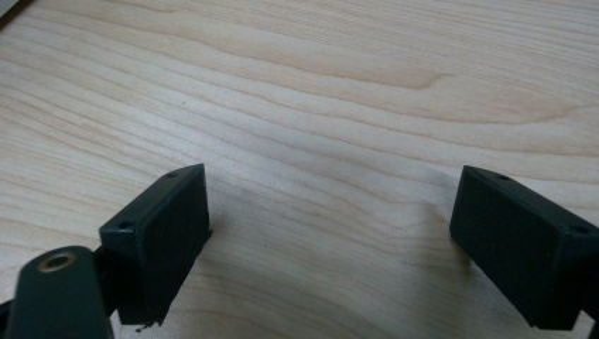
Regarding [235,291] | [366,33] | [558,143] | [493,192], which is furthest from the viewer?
[366,33]

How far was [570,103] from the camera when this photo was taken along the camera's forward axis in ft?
0.41

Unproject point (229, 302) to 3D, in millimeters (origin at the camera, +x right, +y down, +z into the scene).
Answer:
(-21, 40, 91)

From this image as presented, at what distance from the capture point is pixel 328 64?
136 mm

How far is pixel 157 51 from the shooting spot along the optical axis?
0.14 m

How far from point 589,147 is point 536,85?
0.105 feet

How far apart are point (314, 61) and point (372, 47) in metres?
0.03

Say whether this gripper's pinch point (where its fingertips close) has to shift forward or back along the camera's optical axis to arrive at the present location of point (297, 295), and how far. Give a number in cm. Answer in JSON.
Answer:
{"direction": "back", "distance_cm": 2.0}

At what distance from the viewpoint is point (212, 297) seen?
92mm

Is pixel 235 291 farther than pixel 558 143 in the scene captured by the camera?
No

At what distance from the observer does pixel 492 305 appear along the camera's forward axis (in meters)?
0.09

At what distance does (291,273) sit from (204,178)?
0.129 ft

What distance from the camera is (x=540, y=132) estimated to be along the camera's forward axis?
0.388 feet

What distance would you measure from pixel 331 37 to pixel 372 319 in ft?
0.39

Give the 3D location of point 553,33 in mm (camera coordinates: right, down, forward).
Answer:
(120, -64, 144)

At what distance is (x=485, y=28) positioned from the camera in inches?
5.73

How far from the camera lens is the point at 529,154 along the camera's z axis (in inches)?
4.48

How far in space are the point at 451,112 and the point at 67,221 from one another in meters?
0.15

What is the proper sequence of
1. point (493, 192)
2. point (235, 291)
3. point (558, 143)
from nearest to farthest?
point (493, 192)
point (235, 291)
point (558, 143)

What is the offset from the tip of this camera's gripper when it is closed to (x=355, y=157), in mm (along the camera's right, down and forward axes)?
(12, -11, 1)

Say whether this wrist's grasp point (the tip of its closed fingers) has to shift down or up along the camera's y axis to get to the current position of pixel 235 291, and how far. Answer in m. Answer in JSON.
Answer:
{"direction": "down", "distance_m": 0.031}

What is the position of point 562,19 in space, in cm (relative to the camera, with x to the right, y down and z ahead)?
(12.8, -7.3, 14.8)

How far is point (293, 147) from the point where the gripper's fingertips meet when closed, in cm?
1.9

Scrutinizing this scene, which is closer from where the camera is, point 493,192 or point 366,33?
point 493,192

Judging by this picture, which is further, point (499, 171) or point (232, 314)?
point (499, 171)

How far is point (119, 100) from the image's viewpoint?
127 millimetres
